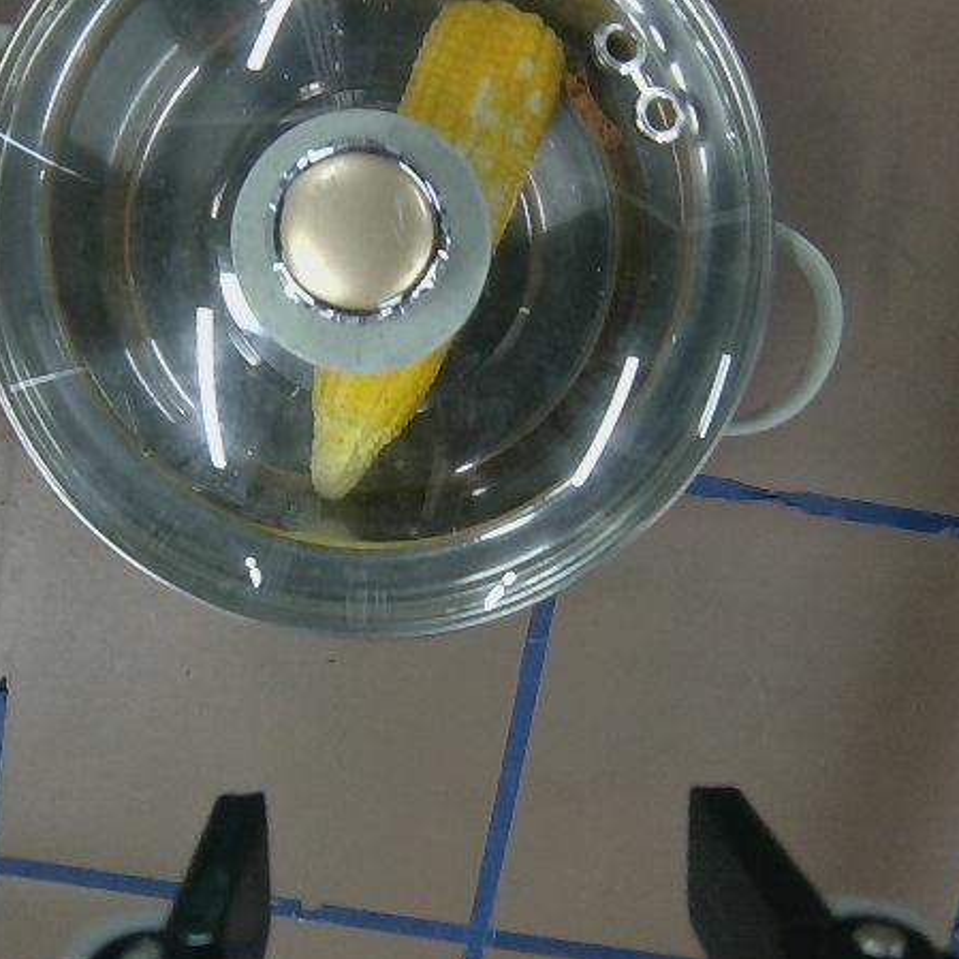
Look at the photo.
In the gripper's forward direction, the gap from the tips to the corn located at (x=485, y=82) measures 18.5 cm.
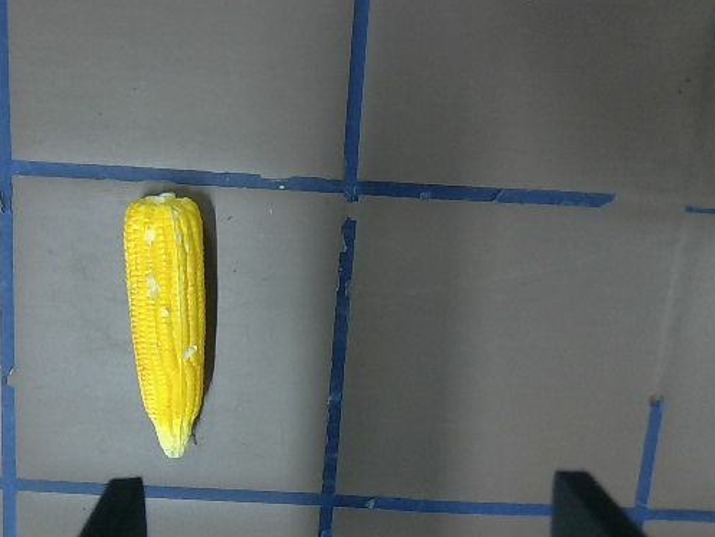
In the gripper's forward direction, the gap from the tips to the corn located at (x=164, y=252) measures 26.4 cm.
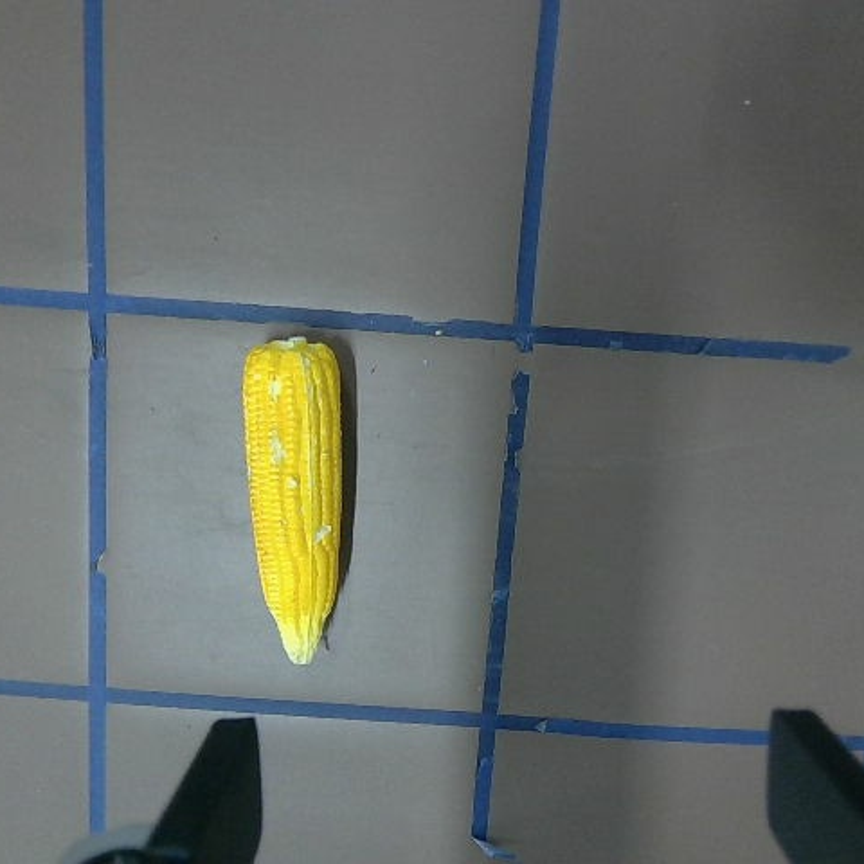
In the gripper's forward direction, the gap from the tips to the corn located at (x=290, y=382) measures 27.1 cm.
